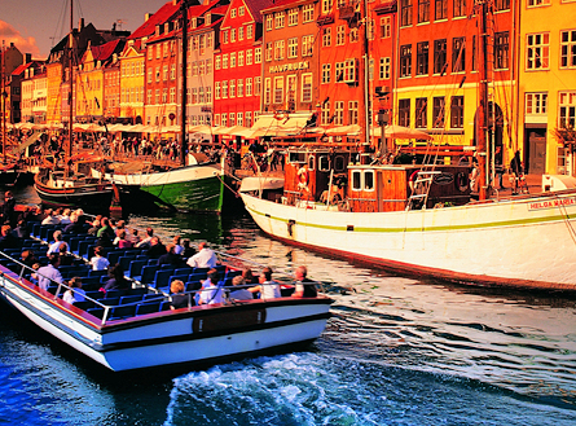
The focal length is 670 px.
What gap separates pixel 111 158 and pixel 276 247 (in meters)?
33.3

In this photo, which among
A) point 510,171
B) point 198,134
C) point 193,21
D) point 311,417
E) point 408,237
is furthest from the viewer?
point 193,21

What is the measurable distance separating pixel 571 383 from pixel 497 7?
30846 mm

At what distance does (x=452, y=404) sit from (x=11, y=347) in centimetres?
1050

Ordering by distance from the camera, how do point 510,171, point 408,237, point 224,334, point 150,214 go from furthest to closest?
1. point 150,214
2. point 510,171
3. point 408,237
4. point 224,334

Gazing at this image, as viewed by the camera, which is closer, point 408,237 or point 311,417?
point 311,417

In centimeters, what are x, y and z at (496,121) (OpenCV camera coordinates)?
(1242, -548, 3862)

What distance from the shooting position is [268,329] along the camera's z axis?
1434cm

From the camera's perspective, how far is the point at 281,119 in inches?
1841

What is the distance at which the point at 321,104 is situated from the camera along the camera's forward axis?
52687mm

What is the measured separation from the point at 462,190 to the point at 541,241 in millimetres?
4886

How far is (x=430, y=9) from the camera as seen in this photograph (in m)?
42.5

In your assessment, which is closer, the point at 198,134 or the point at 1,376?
the point at 1,376

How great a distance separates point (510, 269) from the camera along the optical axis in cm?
2054

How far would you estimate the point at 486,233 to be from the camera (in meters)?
20.7

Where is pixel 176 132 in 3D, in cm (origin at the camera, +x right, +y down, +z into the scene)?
(-1143, -841, 7007)

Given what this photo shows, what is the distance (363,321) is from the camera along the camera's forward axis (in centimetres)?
1764

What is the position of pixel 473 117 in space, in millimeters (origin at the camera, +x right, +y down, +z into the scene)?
(11389, -5897, 39971)

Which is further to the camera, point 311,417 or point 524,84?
point 524,84

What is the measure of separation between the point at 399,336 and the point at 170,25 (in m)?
69.9

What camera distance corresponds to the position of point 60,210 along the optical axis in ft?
116

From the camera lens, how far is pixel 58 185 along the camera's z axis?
44.1m

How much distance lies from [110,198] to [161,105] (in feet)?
140
